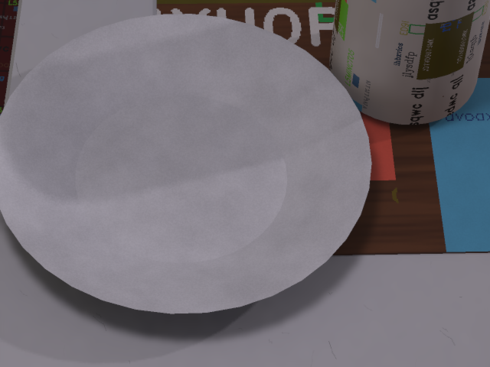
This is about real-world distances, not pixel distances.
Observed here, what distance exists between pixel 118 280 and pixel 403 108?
16.4 centimetres

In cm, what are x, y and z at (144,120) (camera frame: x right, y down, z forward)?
(-4.8, -3.0, 86.8)

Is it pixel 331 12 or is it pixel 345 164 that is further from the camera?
pixel 331 12

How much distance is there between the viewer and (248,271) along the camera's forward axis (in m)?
0.808

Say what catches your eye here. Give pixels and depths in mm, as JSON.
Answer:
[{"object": "plate", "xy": [181, 164], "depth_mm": 853}]

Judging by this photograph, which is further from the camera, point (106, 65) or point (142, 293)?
point (106, 65)

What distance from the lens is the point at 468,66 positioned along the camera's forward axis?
852 millimetres

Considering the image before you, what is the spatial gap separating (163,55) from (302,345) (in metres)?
0.169

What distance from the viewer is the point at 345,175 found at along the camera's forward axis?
83.7 centimetres

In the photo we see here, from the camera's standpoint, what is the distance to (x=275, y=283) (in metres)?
0.796

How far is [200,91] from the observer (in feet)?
2.884

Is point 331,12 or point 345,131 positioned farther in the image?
point 331,12

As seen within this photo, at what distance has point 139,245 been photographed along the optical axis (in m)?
0.824

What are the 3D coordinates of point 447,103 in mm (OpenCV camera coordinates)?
(96, -38, 865)

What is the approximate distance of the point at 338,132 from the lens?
33.55 inches

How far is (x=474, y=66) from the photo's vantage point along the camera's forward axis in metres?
0.860

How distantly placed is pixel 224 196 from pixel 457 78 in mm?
123

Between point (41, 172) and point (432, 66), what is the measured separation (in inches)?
7.36
